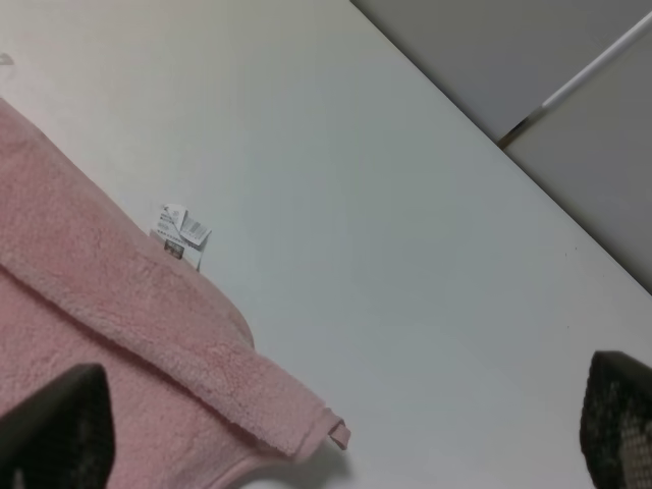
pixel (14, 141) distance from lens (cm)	27.5
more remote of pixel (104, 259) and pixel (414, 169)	pixel (414, 169)
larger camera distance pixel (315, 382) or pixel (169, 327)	pixel (315, 382)
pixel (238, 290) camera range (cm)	31.8
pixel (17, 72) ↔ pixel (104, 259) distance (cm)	12.1
